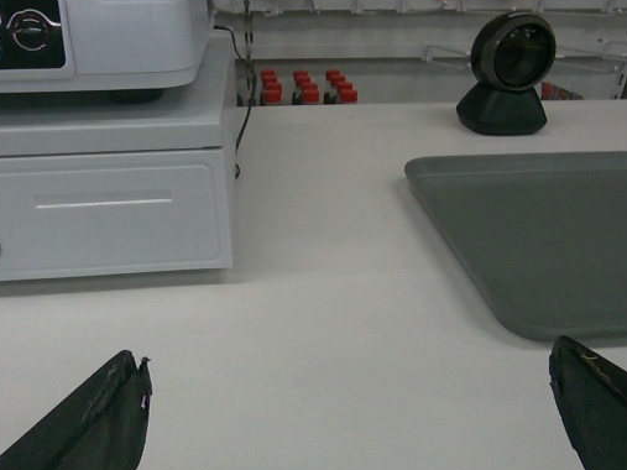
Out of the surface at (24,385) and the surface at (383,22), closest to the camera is the surface at (24,385).
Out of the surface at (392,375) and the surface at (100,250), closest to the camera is the surface at (392,375).
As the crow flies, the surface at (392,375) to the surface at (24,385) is 20 centimeters.
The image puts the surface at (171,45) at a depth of 27 centimeters.
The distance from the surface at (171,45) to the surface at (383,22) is 98 centimeters.
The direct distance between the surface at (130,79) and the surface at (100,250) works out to 11 centimeters.
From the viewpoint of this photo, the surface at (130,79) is 27 centimeters away.
